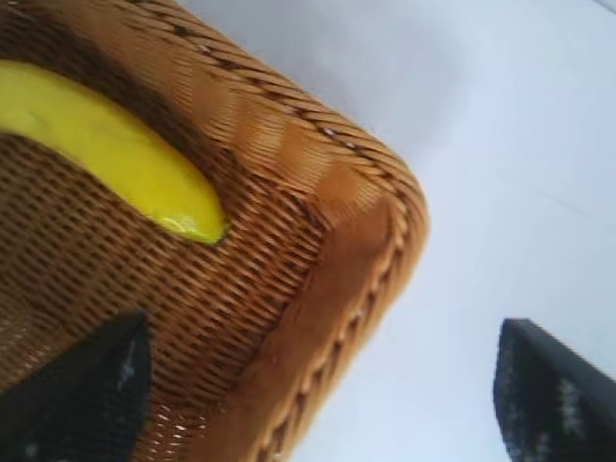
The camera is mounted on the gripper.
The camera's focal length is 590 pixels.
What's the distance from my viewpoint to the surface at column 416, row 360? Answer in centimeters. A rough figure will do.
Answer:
31 centimeters.
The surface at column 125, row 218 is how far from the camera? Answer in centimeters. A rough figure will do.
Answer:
30 centimeters.
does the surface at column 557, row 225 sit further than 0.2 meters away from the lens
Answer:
Yep.
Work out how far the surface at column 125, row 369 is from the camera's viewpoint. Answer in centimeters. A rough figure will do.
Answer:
11 centimeters.
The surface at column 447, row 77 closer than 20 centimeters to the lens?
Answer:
Nope.
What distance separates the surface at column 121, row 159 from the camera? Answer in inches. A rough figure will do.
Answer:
10 inches.
